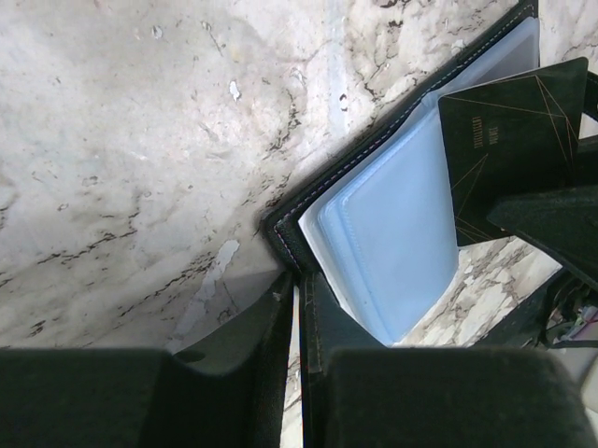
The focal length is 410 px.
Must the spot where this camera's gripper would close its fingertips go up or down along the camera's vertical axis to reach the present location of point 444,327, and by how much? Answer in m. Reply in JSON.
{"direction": "down", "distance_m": 0.045}

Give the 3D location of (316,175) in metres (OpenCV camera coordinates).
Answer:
(0.006, -0.017, 0.140)

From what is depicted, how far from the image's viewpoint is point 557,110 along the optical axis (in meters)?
0.158

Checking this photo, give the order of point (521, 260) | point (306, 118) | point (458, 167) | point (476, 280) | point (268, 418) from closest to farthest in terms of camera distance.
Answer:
point (268, 418) → point (306, 118) → point (458, 167) → point (476, 280) → point (521, 260)

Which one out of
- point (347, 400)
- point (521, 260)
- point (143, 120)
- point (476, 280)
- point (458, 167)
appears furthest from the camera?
point (521, 260)

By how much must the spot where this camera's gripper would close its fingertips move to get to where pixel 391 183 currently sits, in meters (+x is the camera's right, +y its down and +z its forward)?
(0.035, -0.036, 0.002)

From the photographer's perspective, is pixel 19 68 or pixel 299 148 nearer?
pixel 19 68

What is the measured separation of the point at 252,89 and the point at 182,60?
2.1cm

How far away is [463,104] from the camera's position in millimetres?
157

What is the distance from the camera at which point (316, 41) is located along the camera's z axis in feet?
0.394

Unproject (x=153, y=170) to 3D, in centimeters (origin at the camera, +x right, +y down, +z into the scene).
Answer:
(-3.8, -1.4, 10.7)

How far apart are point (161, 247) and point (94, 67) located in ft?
0.160

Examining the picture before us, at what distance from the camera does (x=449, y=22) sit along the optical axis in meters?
0.150

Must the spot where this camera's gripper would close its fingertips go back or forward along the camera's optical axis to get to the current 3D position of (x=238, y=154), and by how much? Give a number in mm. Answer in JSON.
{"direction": "back", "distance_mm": 30}

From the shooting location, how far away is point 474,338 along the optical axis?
0.292 metres

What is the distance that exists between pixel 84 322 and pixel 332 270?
0.266ft

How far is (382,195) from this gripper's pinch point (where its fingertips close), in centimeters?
4.4

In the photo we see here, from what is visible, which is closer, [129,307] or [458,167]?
[129,307]

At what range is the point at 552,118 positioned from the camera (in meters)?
0.160

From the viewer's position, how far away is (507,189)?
17.6 centimetres

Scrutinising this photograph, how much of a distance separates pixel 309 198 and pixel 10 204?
0.081 m

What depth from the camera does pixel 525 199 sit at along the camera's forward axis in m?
0.161

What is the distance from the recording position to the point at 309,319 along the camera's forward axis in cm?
9.7

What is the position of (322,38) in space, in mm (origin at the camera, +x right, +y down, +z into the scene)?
(7, -55, 121)

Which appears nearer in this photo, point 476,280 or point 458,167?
point 458,167

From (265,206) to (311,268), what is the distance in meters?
0.030

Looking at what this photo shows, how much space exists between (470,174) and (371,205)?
0.187 feet
